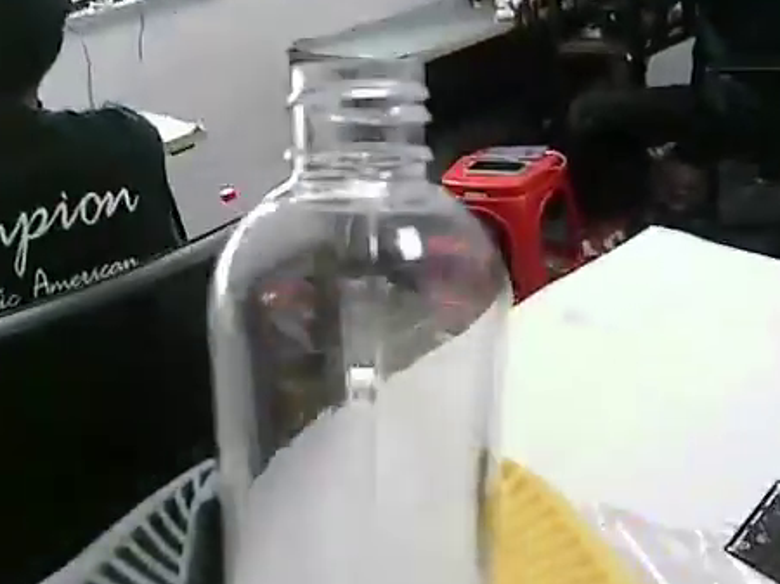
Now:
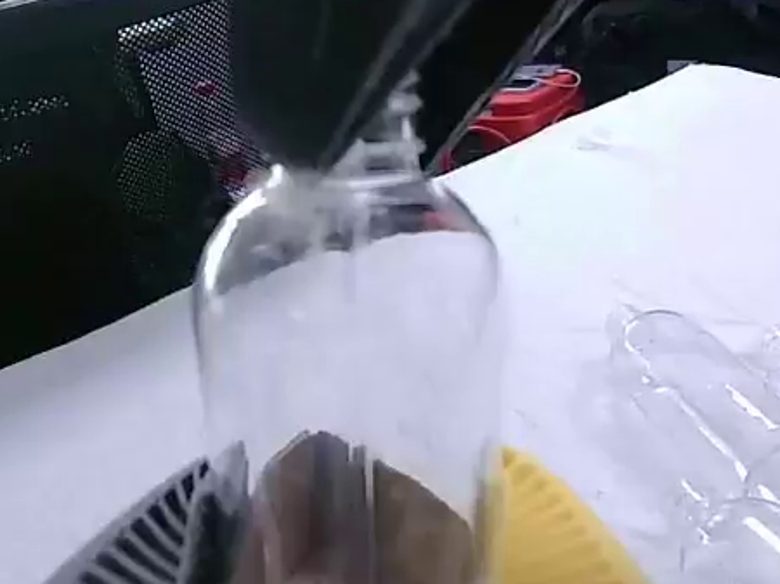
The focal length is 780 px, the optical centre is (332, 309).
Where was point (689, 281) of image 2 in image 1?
[641, 461]
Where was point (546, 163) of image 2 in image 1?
[535, 333]
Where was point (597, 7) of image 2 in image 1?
[580, 96]
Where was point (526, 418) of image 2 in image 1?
hidden
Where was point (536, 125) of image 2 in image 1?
[529, 208]
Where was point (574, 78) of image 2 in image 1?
[560, 160]
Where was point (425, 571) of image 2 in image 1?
out of view
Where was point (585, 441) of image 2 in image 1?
out of view
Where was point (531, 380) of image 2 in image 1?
hidden
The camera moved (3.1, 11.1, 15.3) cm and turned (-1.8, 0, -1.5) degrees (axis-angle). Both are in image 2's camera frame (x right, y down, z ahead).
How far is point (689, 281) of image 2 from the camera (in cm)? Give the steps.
Match in image 1: (641, 461)
Lens distortion: small
Without the rotation = (641, 461) rotated by (1.8, 0, 1.5) degrees = (635, 444)
Shift in y = 444 − 281 = 163 px
Pixels from centre = 444 − 309 = 135 px
Depth = (focal length × move down − pixels from centre × move ahead) ÷ shift = (780 × 11.1 − 135 × 15.3) ÷ 163 = (8658 − 2065.5) ÷ 163 = 6592.5 ÷ 163 = 40.4 cm
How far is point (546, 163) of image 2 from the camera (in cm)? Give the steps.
Match in image 1: (535, 333)
Lens distortion: small
Without the rotation = (535, 333) rotated by (1.8, 0, 1.5) degrees = (535, 314)
Shift in y = 314 − 163 = 151 px
Pixels from centre = 314 − 309 = 5 px
Depth = (focal length × move down − pixels from centre × move ahead) ÷ shift = (780 × 11.1 − 5 × 15.3) ÷ 151 = (8658 − 76.5) ÷ 151 = 8581.5 ÷ 151 = 56.8 cm
